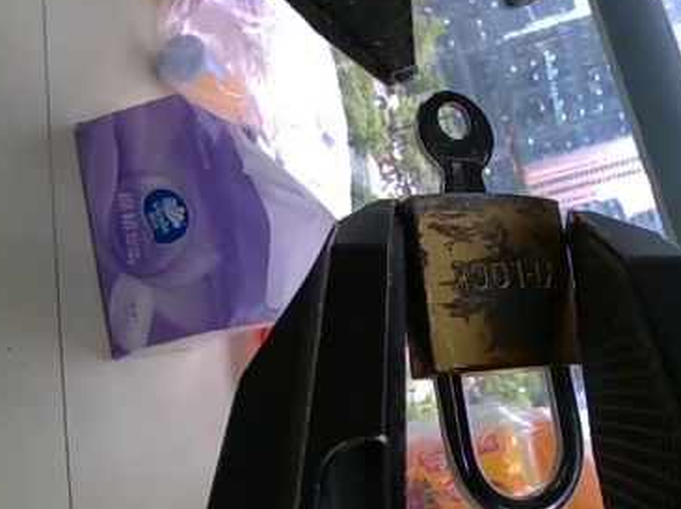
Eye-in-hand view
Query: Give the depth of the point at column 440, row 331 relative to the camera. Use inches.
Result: Somewhere near 3.7in.
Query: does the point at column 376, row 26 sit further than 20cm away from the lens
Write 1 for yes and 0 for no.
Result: 0
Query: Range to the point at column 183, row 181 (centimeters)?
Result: It's about 33.4cm away.
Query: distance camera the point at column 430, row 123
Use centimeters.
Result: About 11.3cm.
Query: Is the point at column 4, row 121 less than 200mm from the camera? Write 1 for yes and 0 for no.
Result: 0
